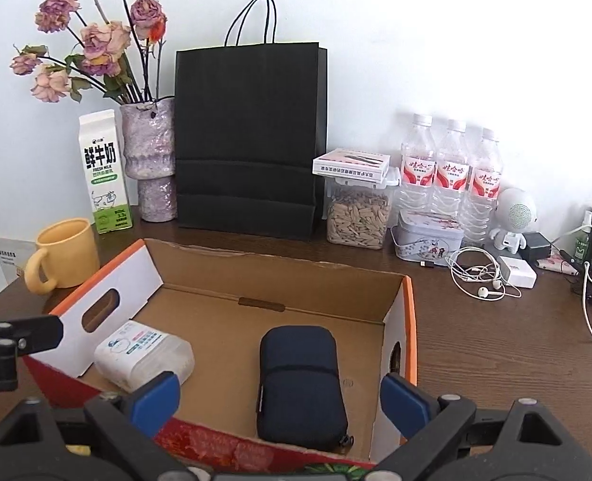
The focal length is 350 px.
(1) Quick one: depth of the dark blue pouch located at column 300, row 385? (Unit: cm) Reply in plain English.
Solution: The dark blue pouch located at column 300, row 385 sits about 27.0 centimeters away.
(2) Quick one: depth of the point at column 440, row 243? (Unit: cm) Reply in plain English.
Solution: The point at column 440, row 243 sits about 52.7 centimeters away.
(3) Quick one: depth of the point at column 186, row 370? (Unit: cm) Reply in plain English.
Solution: The point at column 186, row 370 sits about 30.2 centimeters away.
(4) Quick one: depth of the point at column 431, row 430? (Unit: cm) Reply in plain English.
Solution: The point at column 431, row 430 sits about 6.9 centimeters away.
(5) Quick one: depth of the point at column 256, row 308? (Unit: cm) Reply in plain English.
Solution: The point at column 256, row 308 sits about 41.6 centimeters away.
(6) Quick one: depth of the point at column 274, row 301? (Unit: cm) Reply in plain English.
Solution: The point at column 274, row 301 sits about 41.6 centimeters away.
